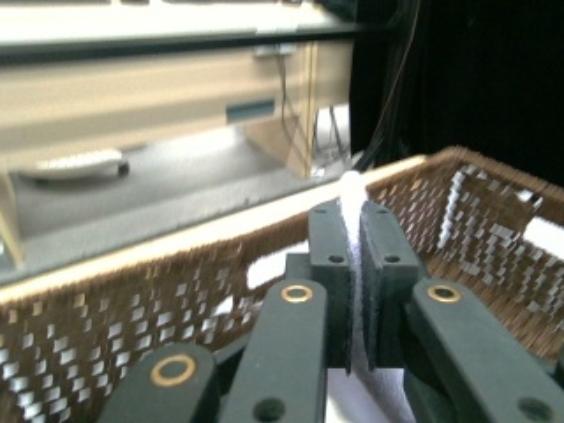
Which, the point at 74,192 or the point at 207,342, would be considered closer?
the point at 207,342

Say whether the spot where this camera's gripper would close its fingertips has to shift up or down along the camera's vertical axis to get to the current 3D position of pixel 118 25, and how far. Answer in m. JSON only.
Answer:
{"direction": "up", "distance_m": 0.533}

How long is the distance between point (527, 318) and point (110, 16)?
51.78 inches

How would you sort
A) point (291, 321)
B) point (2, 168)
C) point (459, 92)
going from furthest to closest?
point (459, 92)
point (2, 168)
point (291, 321)

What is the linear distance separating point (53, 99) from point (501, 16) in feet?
4.748

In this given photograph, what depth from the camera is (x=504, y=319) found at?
1.056 feet

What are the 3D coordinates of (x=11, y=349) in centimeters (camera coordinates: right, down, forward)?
(-13.8, 7.1, 20.4)

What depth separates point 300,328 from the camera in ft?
0.201

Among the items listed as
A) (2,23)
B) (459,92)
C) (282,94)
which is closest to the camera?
(2,23)

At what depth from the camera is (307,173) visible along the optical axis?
184.1 cm

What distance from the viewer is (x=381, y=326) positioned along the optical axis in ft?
0.262

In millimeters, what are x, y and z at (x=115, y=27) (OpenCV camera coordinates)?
(-457, -508, 1084)

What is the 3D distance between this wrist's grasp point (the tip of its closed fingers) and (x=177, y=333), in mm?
183

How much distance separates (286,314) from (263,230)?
200 millimetres

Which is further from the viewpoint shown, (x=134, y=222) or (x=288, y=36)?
(x=134, y=222)

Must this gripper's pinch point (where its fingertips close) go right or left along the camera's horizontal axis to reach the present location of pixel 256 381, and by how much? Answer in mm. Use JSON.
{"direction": "left", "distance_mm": 21}

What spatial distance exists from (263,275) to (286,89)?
142.0cm

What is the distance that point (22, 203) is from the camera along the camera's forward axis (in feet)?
5.433

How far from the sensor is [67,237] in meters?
1.468

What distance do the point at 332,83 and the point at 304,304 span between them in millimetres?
1726

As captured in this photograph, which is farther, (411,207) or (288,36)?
(288,36)

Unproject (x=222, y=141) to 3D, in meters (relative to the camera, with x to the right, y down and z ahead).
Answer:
(-0.331, -0.396, 2.204)

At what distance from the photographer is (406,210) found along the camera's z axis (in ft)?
1.132

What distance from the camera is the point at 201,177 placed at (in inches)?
72.64

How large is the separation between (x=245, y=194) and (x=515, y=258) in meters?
1.435

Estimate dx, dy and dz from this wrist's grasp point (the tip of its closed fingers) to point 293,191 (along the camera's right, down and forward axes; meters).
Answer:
(0.037, -0.099, 1.626)

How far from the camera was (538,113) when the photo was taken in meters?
1.168
